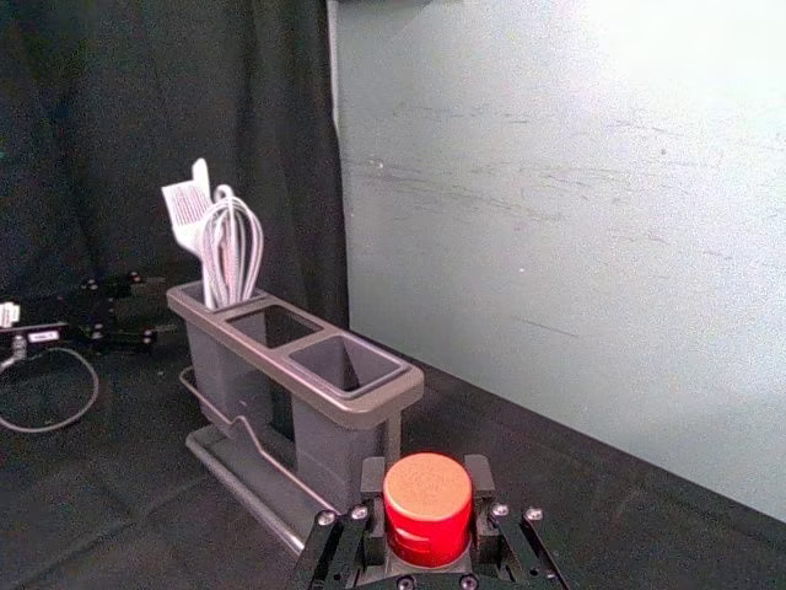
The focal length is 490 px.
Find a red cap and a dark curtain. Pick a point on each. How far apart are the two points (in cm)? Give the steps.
Red cap: pixel (429, 507), depth ~ 12.7 cm
Dark curtain: pixel (186, 100), depth ~ 86.1 cm
Gap in the image plane ~ 55.6 cm
Depth gap = 86.1 - 12.7 = 73.4 cm
Distance = sqrt(gap in the image plane**2 + depth gap**2) = sqrt(55.6**2 + 73.4**2) = 92.1 cm
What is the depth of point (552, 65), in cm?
68.7
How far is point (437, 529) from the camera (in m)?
0.12
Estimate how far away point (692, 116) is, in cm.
59.7
